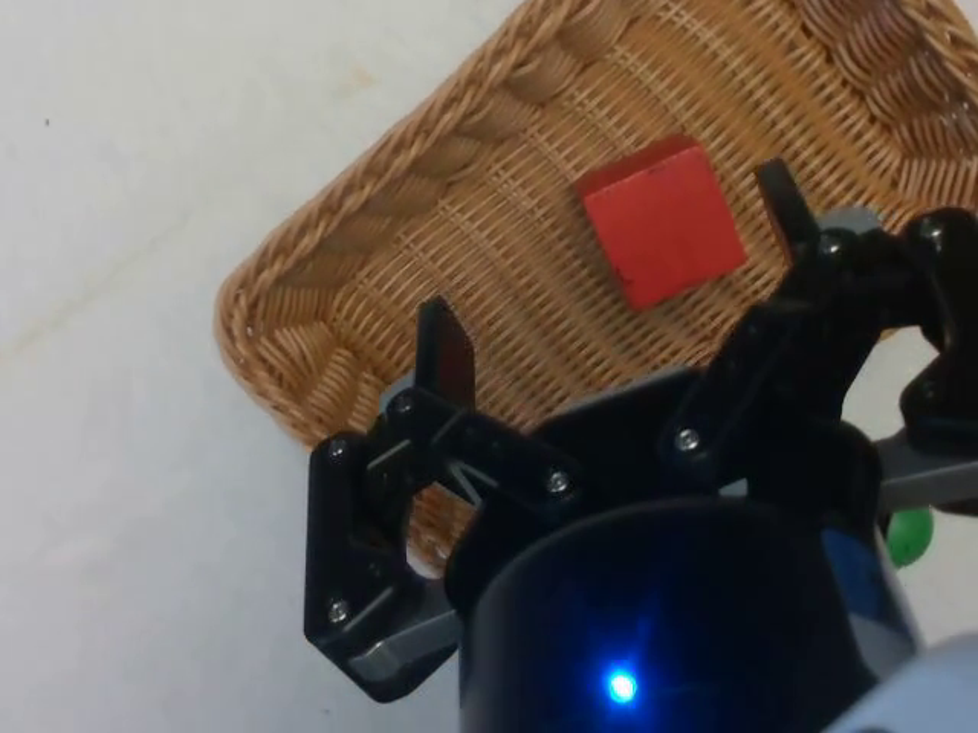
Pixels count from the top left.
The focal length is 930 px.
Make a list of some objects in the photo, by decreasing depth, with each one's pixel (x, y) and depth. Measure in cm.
green round object: [909, 533], 43.6 cm
brown wicker basket: [468, 200], 40.9 cm
red cube: [665, 225], 36.0 cm

